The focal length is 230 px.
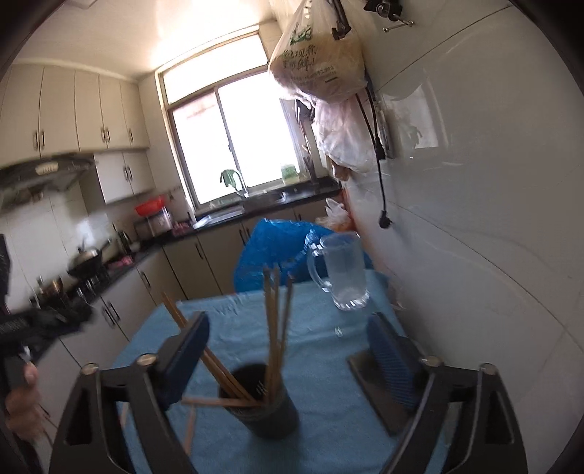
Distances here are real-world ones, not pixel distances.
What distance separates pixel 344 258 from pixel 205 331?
0.35 meters

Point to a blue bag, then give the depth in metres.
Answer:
(270, 252), 0.854 metres

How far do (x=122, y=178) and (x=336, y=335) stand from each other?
2023 millimetres

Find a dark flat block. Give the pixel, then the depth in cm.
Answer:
(380, 387), 25.9 cm

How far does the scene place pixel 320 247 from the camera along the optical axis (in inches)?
18.39

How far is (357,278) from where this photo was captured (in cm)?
43.2

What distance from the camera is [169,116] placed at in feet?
5.77

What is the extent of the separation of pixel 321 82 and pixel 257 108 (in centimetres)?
167.9

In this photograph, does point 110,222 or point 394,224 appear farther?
point 110,222

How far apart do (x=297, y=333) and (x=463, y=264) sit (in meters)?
0.34

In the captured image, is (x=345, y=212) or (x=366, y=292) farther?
(x=345, y=212)

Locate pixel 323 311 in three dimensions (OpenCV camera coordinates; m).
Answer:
(0.077, 0.129, 0.470)

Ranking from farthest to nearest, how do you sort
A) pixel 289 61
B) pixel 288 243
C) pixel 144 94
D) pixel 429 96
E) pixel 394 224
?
1. pixel 144 94
2. pixel 288 243
3. pixel 394 224
4. pixel 289 61
5. pixel 429 96

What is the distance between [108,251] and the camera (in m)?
1.50

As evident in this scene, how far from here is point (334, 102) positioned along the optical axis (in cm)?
46.1

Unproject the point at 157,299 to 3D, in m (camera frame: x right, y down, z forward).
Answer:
(-0.954, 0.342, 1.420)

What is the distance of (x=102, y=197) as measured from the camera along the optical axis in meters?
1.25

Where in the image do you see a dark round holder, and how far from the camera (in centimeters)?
(263, 408), 19.9 centimeters

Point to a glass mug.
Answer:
(345, 274)

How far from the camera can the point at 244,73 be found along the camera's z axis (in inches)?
62.61

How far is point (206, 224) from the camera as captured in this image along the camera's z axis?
1579mm
